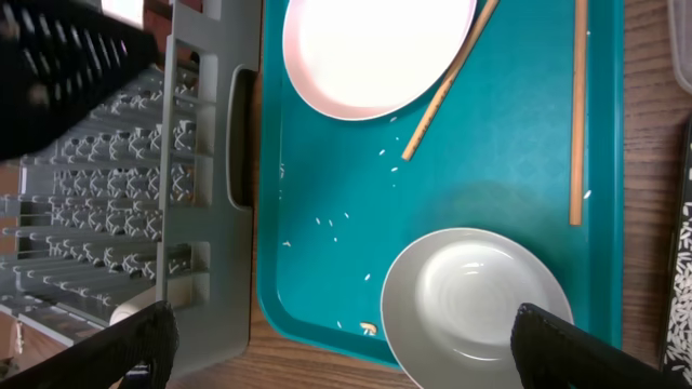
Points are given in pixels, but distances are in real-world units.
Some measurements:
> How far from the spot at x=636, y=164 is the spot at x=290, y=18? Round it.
About 31 cm
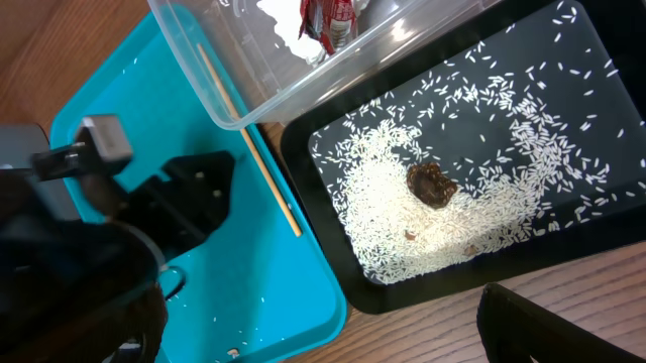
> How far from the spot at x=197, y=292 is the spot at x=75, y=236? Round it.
About 24 cm
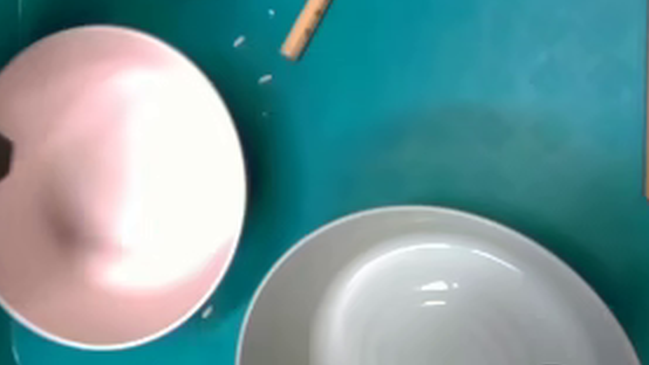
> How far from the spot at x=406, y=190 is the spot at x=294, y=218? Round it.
About 4 cm
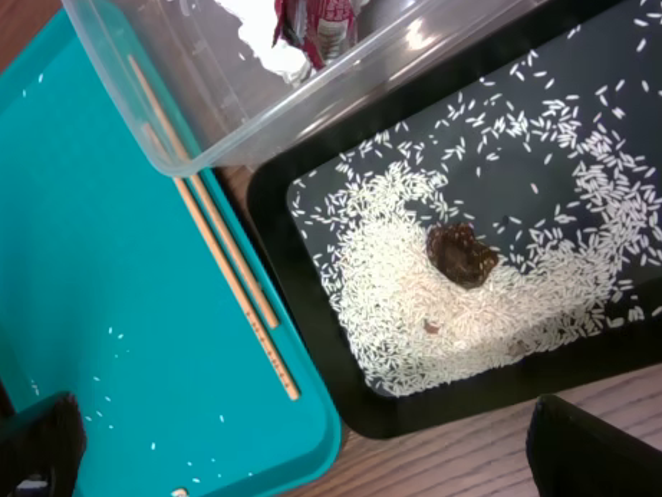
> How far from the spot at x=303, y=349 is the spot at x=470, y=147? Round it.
About 17 cm
